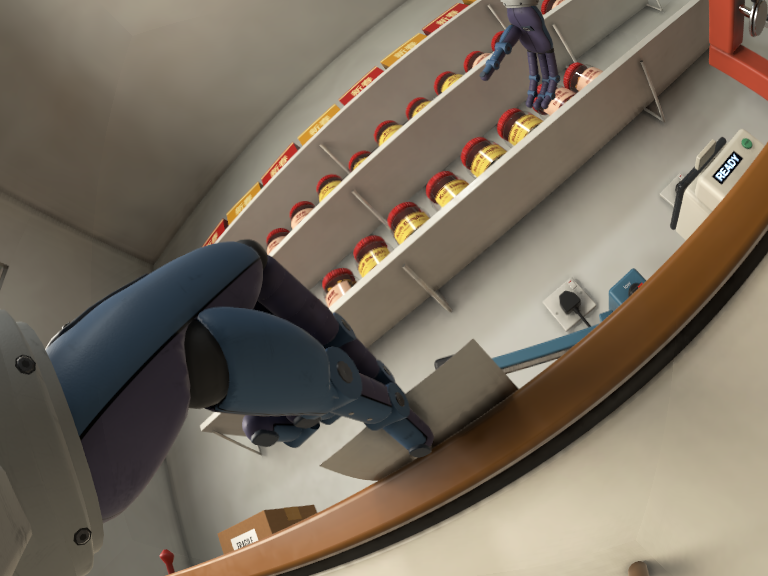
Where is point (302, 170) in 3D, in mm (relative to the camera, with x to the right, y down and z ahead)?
(-271, -391, 1181)

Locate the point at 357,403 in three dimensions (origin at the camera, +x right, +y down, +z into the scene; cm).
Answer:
(-1.0, 4.3, 13.3)

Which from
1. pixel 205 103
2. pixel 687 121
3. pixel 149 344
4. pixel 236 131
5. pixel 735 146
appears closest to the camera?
pixel 149 344

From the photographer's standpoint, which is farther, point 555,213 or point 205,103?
point 205,103

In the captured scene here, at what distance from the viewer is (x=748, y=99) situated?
554 mm

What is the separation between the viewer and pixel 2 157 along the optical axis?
1.138 meters

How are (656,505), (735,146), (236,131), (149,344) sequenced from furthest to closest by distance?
(236,131) > (735,146) > (656,505) > (149,344)

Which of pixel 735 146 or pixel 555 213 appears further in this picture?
pixel 555 213

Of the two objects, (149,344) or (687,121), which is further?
(687,121)

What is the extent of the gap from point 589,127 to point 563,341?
561mm

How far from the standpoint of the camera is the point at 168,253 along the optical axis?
2.022 m

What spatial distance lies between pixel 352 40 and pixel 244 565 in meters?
2.123

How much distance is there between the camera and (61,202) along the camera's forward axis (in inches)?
59.69

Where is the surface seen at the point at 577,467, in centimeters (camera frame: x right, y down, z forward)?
(9.5, 8.8, 15.2)

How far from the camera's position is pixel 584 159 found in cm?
78.5

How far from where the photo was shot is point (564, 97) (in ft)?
2.276

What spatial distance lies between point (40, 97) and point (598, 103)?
2.258m

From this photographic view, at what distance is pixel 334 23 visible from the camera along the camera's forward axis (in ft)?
5.166

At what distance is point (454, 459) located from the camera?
6.98 inches

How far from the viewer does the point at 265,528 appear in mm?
607

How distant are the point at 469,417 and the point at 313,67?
6.597 ft

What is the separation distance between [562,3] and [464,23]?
0.346 m
